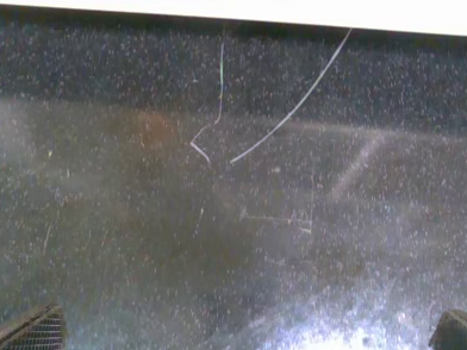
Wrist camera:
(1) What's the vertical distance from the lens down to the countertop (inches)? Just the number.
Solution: 11.9
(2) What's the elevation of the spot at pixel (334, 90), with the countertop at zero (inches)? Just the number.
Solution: 0.0
